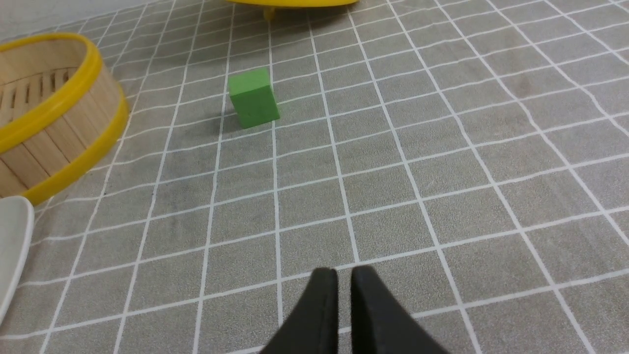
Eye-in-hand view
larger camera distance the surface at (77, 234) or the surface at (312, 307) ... surface at (77, 234)
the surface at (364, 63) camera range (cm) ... 44
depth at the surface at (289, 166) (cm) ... 34
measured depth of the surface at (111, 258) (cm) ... 31
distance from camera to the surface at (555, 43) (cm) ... 41
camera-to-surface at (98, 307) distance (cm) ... 28
